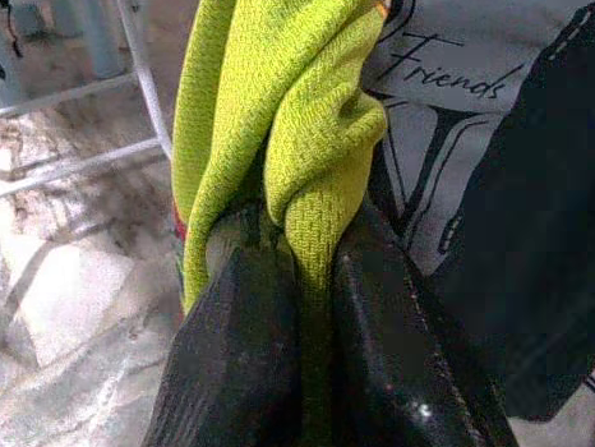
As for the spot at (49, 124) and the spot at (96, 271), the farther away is the spot at (49, 124).
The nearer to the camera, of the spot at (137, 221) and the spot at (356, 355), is the spot at (356, 355).
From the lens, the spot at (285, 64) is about 0.078 meters away.
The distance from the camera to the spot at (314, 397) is 0.076 meters.
